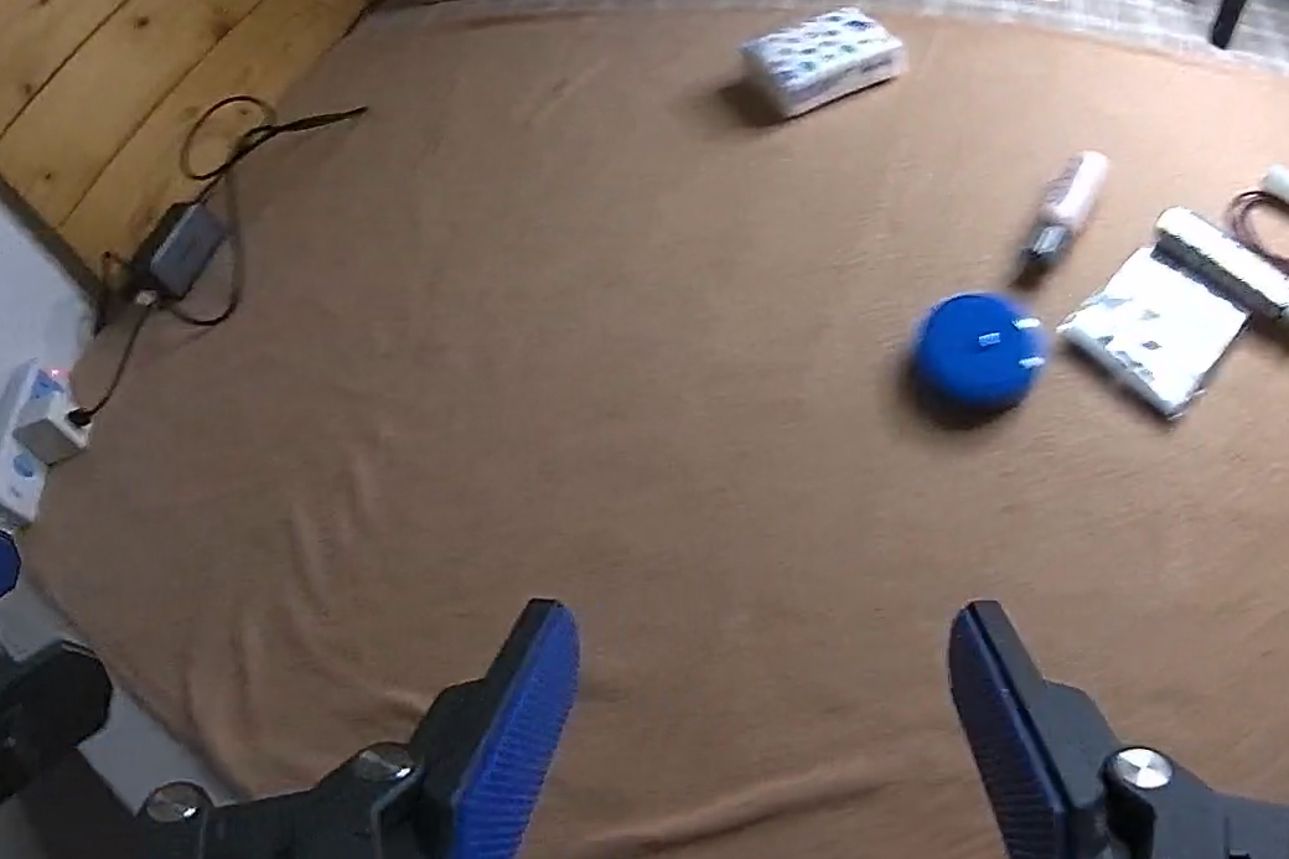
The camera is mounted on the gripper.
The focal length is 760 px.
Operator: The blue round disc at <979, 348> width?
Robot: approx. 5 cm
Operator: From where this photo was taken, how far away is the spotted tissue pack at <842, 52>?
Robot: approx. 38 cm
